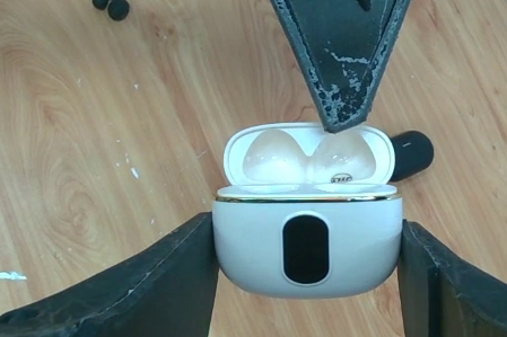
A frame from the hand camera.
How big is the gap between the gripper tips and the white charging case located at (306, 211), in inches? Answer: 1.0
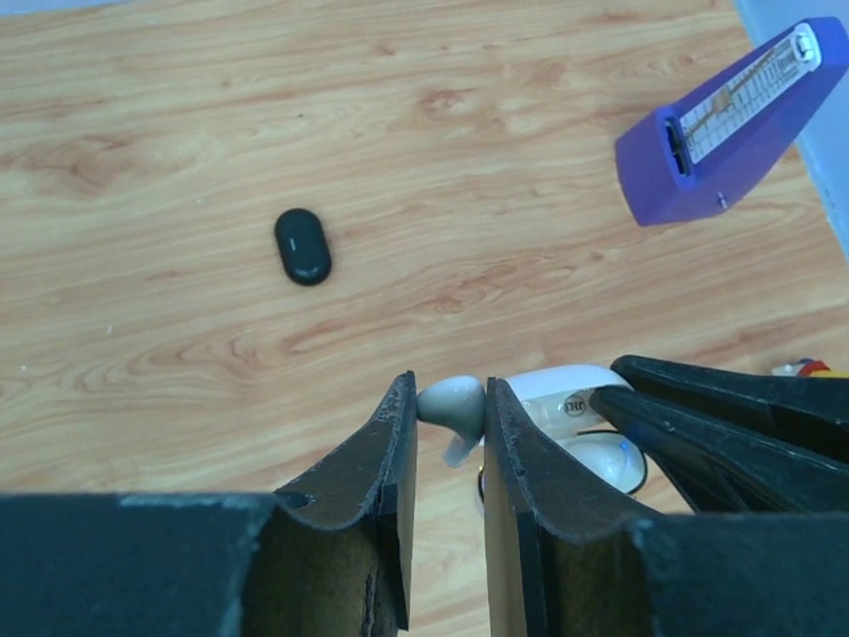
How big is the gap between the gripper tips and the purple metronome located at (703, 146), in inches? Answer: 16.3
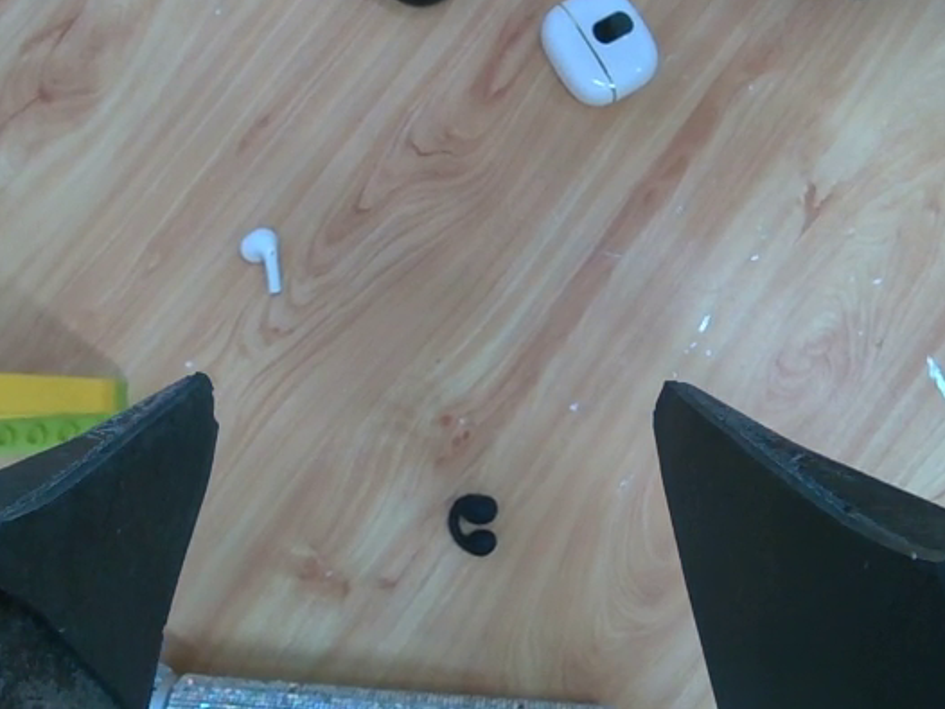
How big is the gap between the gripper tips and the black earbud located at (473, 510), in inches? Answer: 8.2
